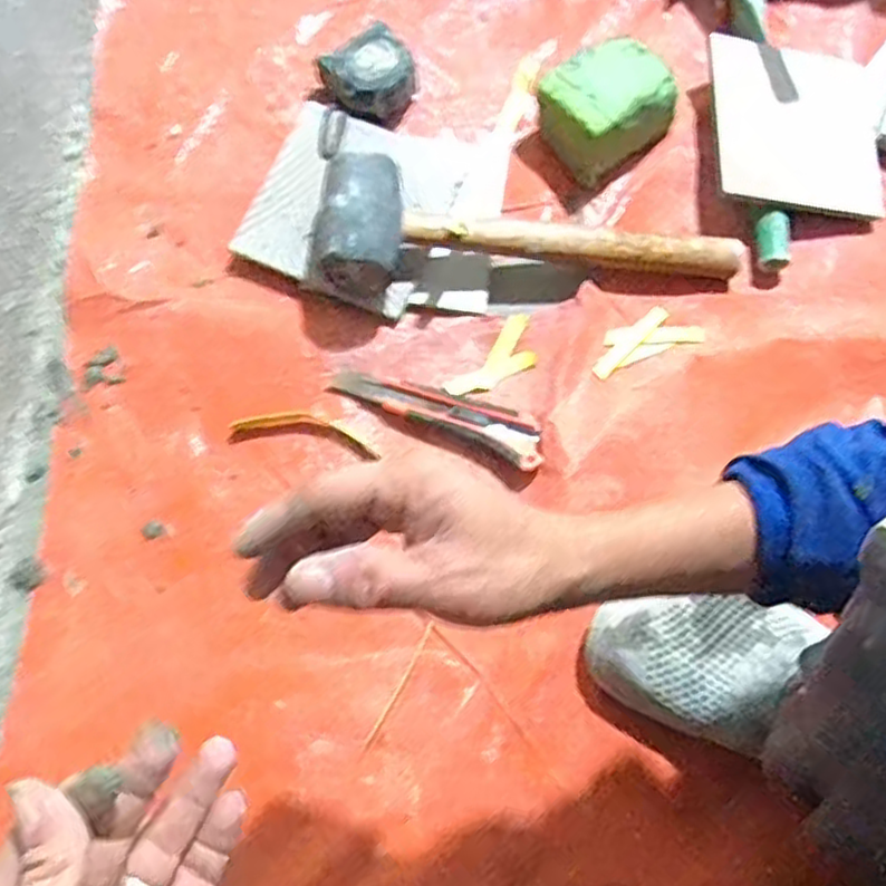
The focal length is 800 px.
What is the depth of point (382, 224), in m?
0.572
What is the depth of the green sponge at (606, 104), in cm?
65.2
